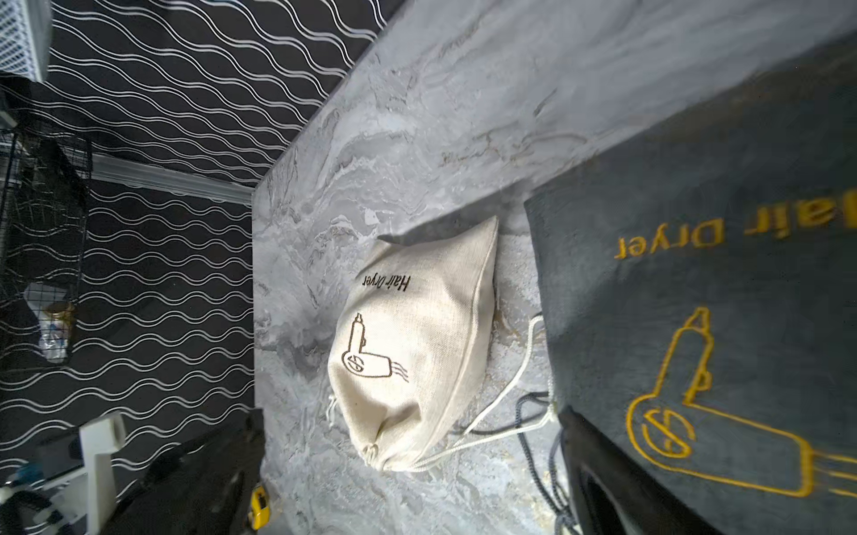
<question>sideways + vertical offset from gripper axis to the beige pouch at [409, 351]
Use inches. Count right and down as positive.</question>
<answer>-0.3, 3.2</answer>
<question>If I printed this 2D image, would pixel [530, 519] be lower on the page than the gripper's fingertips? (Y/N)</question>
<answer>Y</answer>
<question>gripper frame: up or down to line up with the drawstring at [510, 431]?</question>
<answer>down</answer>
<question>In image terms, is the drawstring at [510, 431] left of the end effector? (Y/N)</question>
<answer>N</answer>
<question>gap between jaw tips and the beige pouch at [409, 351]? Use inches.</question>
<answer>5.8</answer>
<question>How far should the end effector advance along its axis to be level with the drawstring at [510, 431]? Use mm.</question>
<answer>99</answer>
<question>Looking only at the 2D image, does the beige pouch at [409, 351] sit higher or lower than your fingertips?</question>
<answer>higher</answer>
